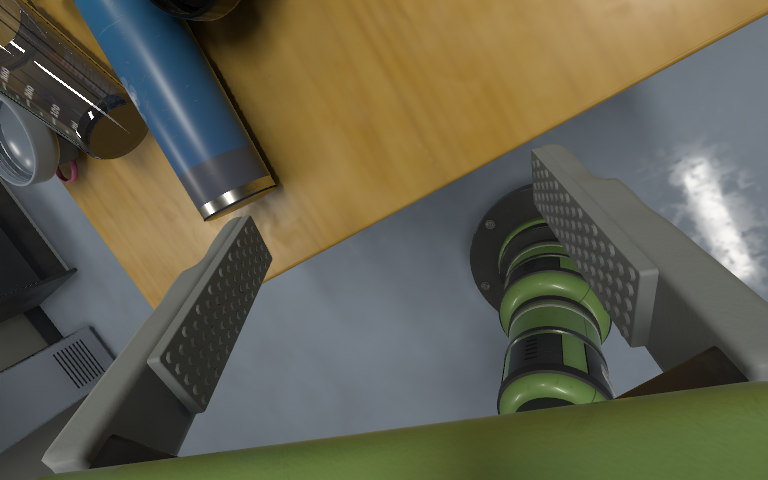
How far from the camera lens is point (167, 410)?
0.094 m

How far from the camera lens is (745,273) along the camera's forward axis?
2.929ft

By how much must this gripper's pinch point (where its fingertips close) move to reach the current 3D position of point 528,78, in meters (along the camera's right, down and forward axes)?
(0.094, -0.096, 0.111)

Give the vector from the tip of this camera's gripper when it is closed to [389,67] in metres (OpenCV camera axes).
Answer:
(0.002, -0.117, 0.141)

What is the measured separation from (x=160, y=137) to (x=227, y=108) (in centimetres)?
5.7

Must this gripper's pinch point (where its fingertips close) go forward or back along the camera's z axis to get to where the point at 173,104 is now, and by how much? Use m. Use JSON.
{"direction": "forward", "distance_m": 0.148}

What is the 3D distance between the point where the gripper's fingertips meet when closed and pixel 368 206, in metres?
0.192

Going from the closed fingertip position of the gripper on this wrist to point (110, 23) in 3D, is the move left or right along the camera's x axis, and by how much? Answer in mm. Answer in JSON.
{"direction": "left", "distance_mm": 204}

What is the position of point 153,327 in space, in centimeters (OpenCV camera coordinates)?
(-6.0, 2.3, 9.9)

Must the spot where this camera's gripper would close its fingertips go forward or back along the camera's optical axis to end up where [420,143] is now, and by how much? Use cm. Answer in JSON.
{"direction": "forward", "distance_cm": 15.3}

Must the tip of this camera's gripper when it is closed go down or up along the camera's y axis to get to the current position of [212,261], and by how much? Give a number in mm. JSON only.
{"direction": "down", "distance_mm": 19}

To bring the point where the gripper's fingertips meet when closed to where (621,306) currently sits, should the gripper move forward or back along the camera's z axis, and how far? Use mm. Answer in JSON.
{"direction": "back", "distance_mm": 60}

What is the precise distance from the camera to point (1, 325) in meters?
2.052

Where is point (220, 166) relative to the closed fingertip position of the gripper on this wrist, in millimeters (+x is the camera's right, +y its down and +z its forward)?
(-132, -47, 160)

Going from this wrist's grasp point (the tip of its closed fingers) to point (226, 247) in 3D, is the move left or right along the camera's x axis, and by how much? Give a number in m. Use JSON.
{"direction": "left", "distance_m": 0.055}

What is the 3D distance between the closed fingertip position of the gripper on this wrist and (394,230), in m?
1.043

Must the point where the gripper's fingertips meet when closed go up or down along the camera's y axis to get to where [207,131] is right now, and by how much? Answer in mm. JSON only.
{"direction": "up", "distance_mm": 74}

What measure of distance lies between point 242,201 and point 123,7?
16.1cm

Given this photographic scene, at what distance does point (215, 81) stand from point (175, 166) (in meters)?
0.078

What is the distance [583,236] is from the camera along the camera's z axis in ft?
0.327
